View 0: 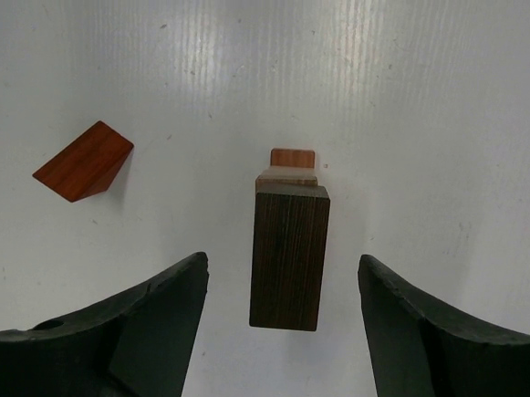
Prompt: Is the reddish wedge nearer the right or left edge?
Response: Left.

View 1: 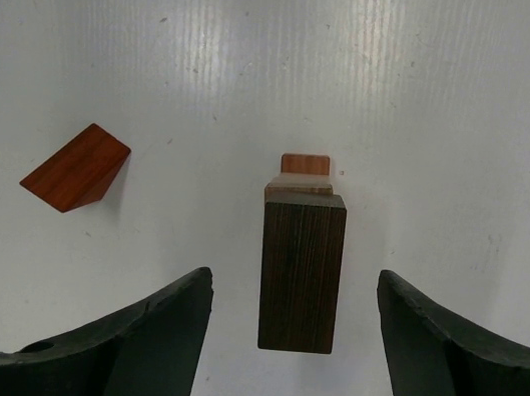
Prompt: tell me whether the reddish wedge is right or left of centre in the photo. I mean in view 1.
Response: Left.

